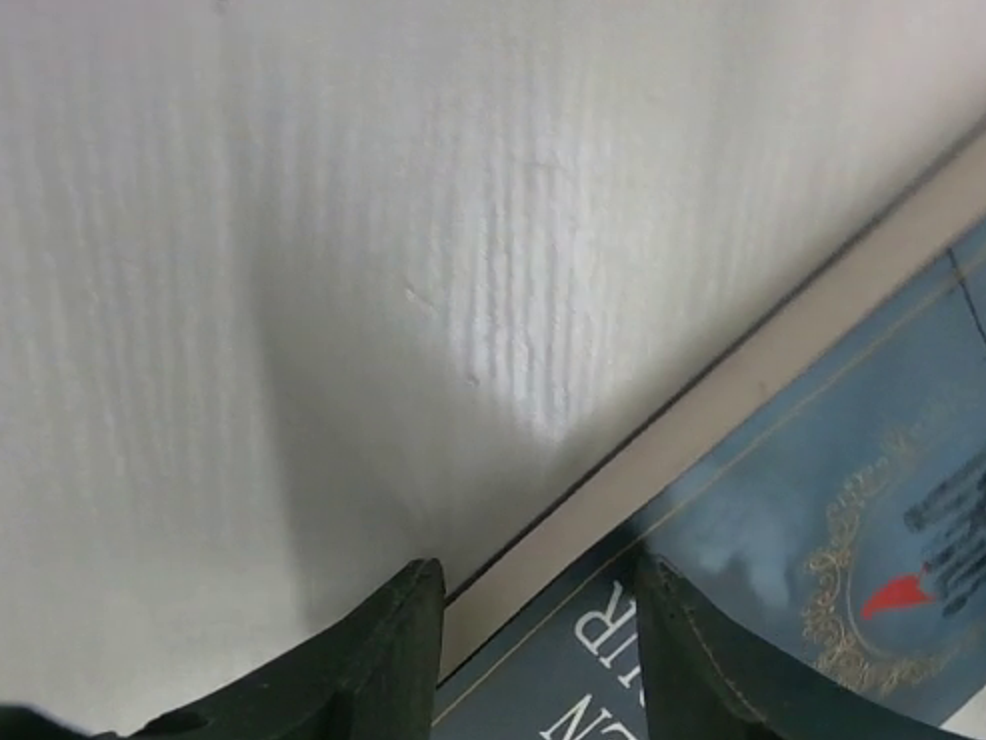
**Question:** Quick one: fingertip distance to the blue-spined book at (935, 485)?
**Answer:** 9.1 cm

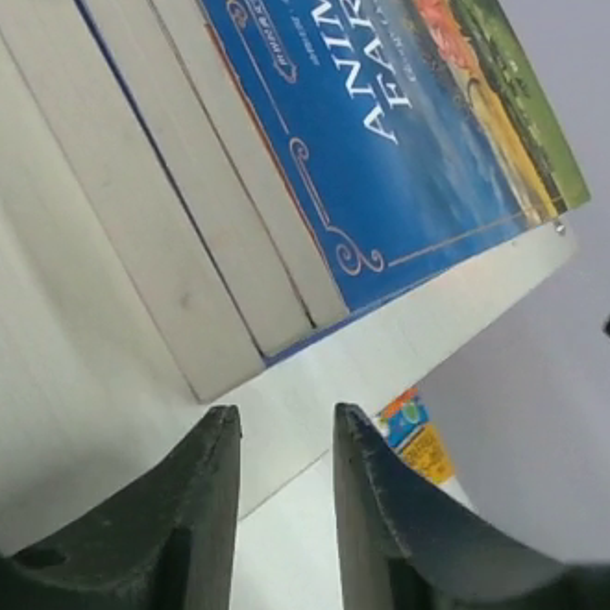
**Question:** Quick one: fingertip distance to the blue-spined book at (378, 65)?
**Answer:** 11.0 cm

